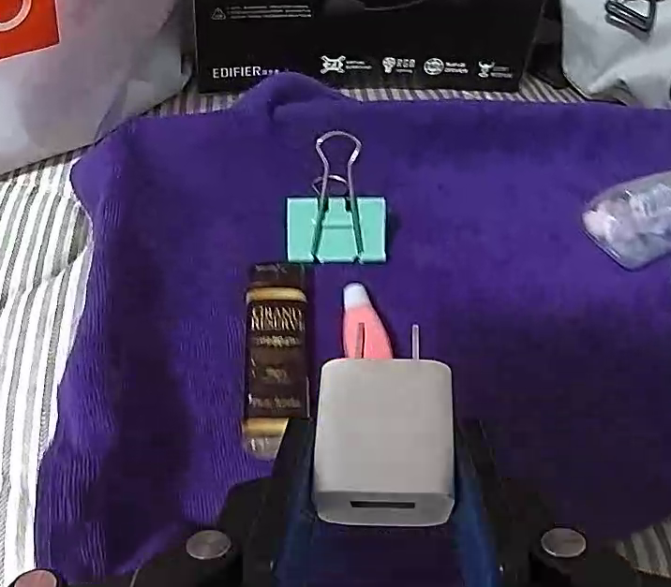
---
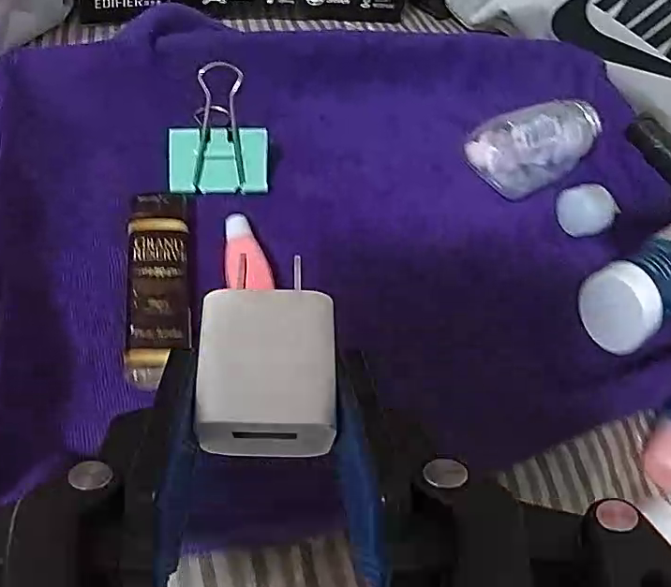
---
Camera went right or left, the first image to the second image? Right.
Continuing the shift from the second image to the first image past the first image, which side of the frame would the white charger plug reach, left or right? Right.
